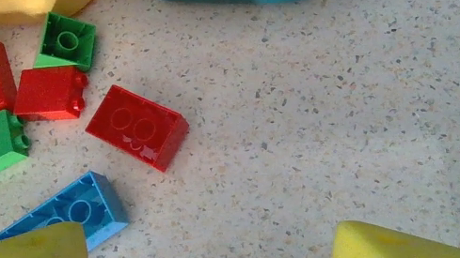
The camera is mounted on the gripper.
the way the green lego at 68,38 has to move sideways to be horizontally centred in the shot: right.
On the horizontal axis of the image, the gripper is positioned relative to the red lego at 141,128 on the right.
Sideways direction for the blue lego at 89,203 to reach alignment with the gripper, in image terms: right.
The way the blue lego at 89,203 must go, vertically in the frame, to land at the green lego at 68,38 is up.
